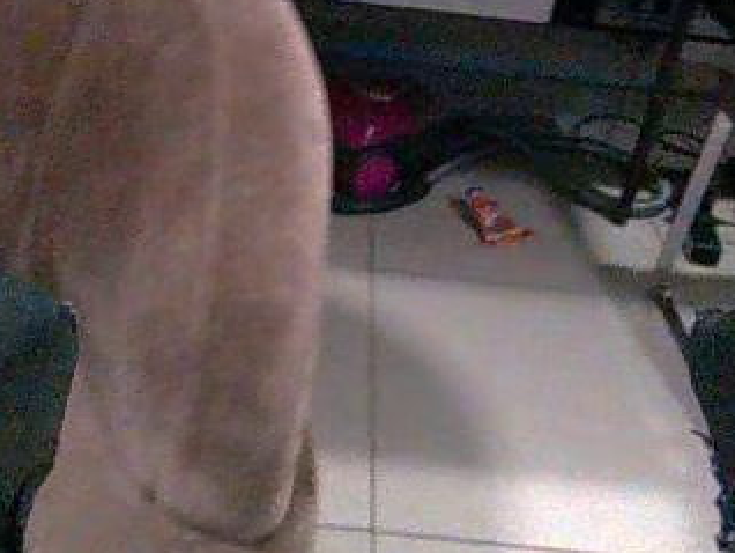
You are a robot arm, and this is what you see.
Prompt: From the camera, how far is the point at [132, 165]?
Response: 62.6 centimetres

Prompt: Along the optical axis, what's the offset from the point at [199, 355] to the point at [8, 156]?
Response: 16.8 centimetres

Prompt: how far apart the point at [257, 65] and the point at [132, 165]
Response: 10.8 centimetres

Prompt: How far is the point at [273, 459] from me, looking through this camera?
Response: 57.2 centimetres

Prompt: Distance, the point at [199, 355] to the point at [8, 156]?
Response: 28.7 centimetres

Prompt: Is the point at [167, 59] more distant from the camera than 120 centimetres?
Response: No

